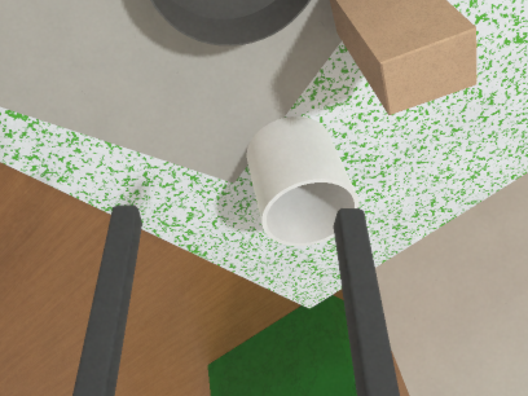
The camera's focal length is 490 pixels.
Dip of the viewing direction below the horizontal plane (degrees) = 42
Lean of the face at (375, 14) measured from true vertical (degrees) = 0
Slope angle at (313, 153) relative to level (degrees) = 90
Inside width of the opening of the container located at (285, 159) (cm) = 5.8
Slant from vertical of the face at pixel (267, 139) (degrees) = 0
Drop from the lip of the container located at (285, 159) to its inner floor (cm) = 6.2
